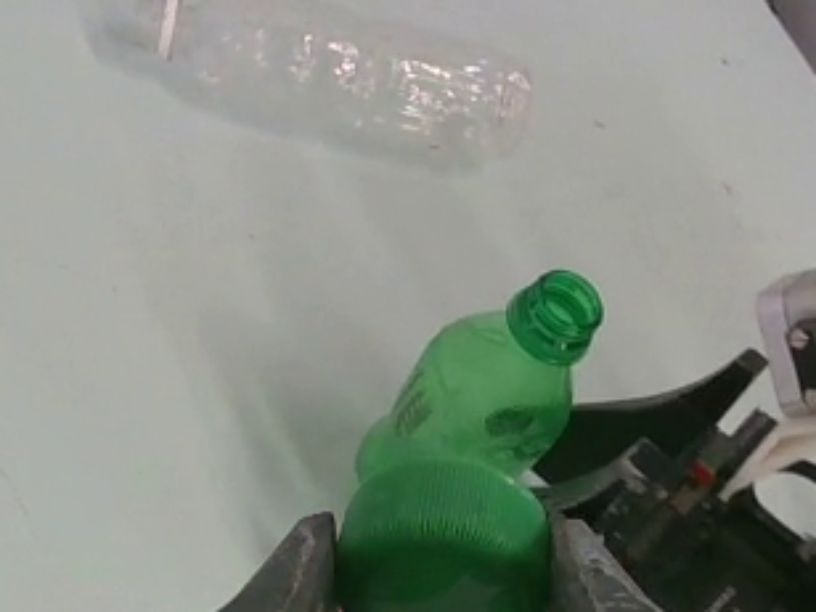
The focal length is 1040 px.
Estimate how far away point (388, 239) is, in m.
0.548
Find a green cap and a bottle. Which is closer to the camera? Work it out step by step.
Green cap: at (441, 539), depth ~ 13.4 cm
Bottle: at (282, 62), depth ~ 53.2 cm
Depths: 13.4 < 53.2
Answer: green cap
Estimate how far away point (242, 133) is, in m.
0.543
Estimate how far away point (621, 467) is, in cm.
31.7
